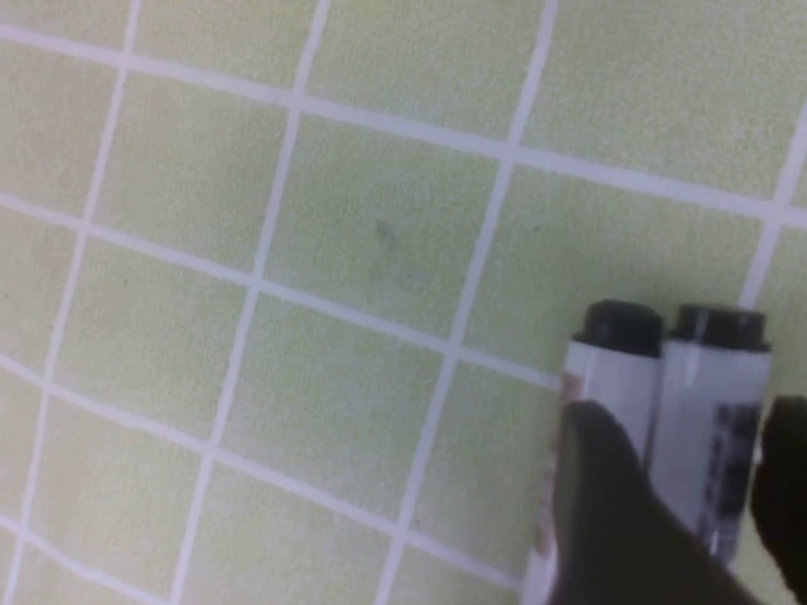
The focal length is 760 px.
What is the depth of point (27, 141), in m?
0.19
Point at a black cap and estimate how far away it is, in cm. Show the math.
Pixel: (621, 327)
Opposite edges: (585, 320), (660, 333)
Size in the image = sqrt((660 - 585)**2 + (333 - 320)**2) = 76 px
Real size ~ 1.3 cm
Distance = focal length * real size / size in the image = 760 * 1.3 / 76 = 13.0 cm
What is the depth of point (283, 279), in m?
0.17
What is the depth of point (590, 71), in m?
0.14
